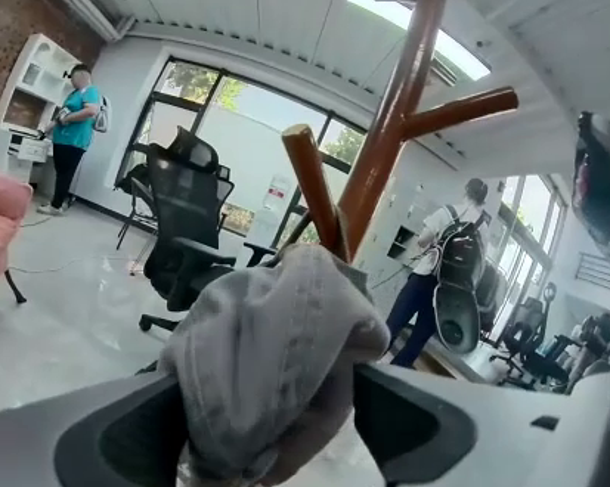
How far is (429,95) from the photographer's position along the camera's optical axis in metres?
2.373

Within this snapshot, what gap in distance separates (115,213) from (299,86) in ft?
10.320

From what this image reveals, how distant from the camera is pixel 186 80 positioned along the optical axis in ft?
8.760

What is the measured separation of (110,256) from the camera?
1639mm

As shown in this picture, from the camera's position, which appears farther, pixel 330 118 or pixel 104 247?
pixel 330 118

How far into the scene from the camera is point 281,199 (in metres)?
2.655

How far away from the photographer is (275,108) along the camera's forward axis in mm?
3022

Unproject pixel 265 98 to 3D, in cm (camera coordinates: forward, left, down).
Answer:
(296.7, 53.4, -215.2)

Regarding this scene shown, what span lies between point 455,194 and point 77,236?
5269 mm

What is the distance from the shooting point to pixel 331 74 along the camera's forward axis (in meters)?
2.747

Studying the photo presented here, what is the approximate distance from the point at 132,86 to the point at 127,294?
3045 millimetres

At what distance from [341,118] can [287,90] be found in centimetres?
91.0

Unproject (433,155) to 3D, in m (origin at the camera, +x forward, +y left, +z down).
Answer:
(3.343, -2.092, -1.437)

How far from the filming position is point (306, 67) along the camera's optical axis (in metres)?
2.675

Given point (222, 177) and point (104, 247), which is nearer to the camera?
point (104, 247)

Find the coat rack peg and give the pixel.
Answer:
[316,191]

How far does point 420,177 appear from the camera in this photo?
11.090 ft

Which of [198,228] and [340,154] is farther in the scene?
[340,154]
